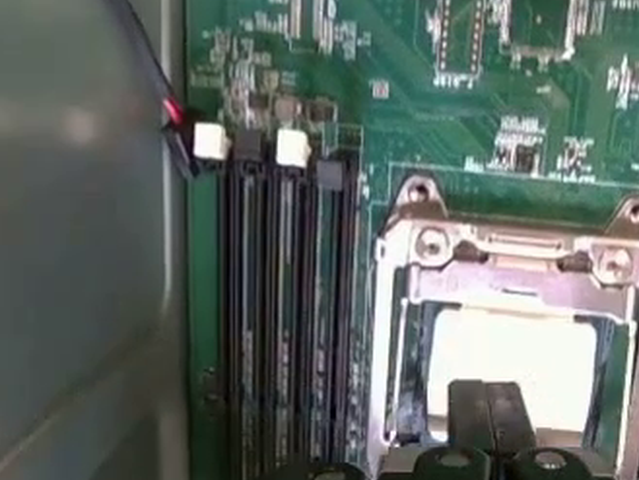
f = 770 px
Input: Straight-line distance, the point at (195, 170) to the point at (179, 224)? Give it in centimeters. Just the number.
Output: 1.9
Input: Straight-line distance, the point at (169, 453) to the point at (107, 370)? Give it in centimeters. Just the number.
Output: 5.6
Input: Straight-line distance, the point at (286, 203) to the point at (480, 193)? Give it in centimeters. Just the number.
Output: 5.1
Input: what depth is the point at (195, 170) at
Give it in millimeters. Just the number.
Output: 202
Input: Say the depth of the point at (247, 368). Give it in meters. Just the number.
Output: 0.224
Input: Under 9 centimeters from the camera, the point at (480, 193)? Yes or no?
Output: no
